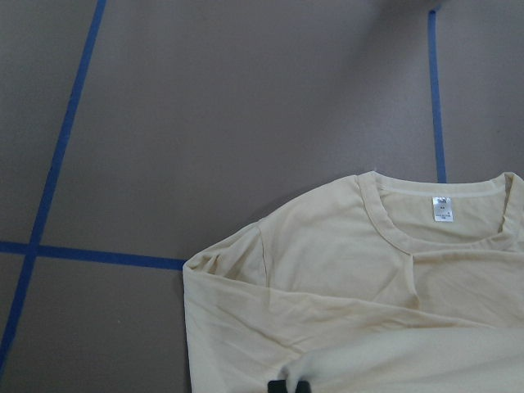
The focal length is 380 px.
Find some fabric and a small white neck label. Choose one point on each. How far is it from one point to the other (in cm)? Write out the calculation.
Fabric: at (350, 273), depth ≈ 36.9 cm
Small white neck label: at (443, 209), depth ≈ 39.9 cm
Difference in the image plane ≈ 12.2 cm
Depth difference = 39.9 − 36.9 = 3.0 cm
Total distance = √(difference in the image plane² + depth difference²) = √(12.2² + 3.0²) = 12.6 cm
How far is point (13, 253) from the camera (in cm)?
34.6
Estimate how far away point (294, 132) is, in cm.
41.2
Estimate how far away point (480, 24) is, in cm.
48.5
